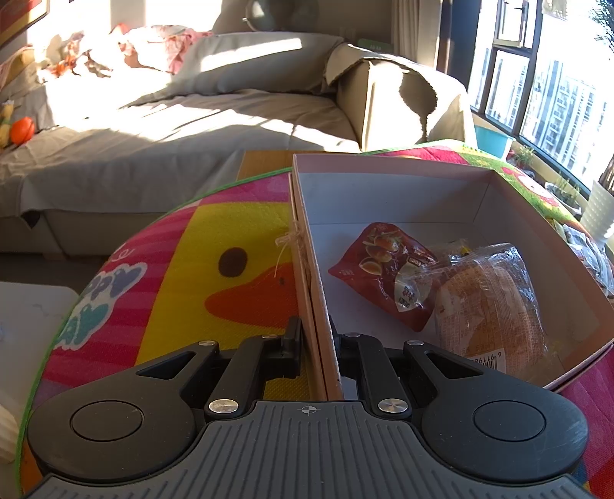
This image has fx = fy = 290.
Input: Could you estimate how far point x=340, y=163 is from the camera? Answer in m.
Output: 0.212 meters
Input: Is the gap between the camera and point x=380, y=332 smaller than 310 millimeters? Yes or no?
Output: yes
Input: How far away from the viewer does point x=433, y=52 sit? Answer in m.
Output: 0.768 meters
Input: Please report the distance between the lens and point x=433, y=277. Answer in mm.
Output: 158 millimeters
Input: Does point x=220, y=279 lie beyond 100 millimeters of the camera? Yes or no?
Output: yes
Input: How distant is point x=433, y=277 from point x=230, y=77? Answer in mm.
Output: 1212 millimeters
